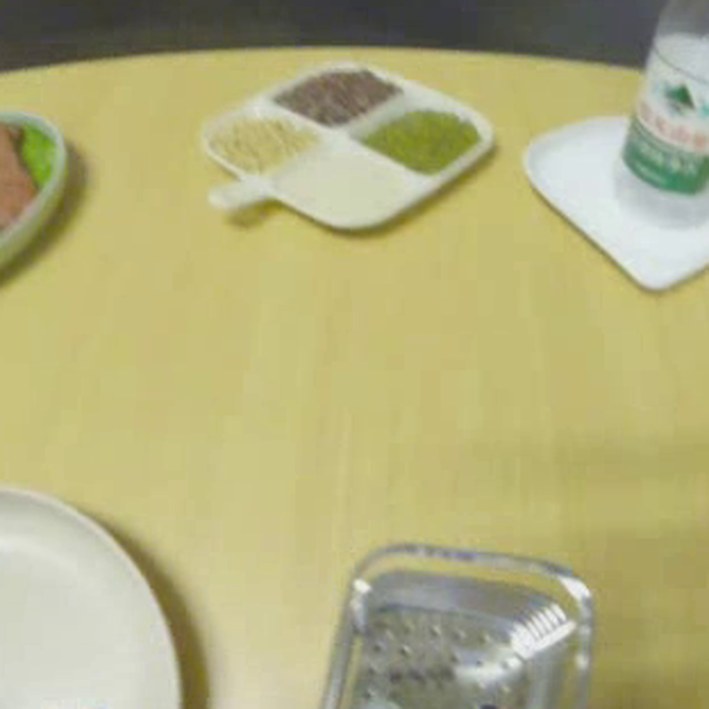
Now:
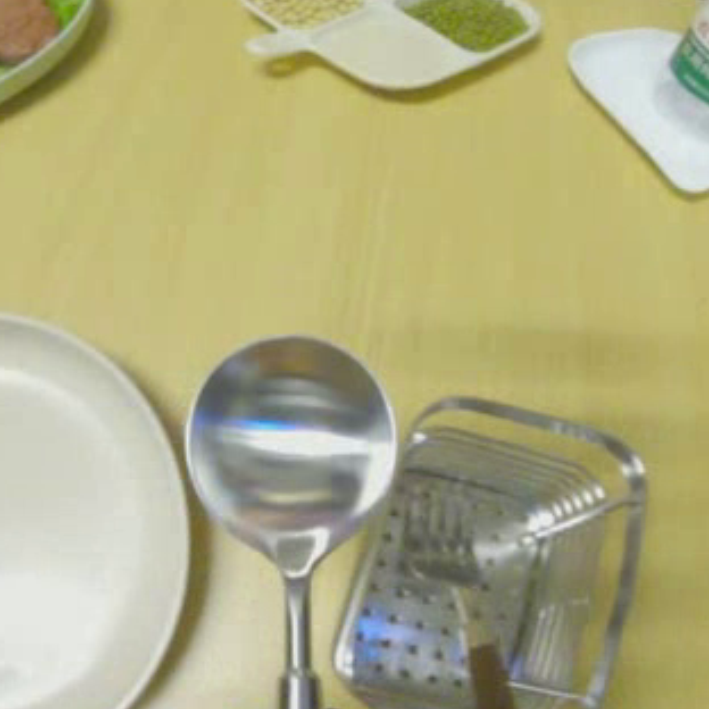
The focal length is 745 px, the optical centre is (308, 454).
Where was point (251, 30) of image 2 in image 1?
[215, 180]
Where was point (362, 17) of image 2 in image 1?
[319, 152]
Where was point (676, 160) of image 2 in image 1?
[641, 255]
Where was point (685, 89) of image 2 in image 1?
[640, 179]
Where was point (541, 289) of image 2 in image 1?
[515, 412]
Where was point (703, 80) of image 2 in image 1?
[654, 167]
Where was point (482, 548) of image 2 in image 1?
[466, 672]
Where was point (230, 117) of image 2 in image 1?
[201, 271]
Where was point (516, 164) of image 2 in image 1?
[480, 287]
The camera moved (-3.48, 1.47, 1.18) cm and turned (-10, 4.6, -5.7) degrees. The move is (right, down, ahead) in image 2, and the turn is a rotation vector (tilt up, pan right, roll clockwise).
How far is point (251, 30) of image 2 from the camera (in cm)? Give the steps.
In image 1: (215, 180)
Lens distortion: too large to triangulate
Depth by eye: about 38.8 cm
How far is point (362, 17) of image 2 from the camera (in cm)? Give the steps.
In image 1: (319, 152)
Lens distortion: too large to triangulate
Depth by eye: about 38.0 cm
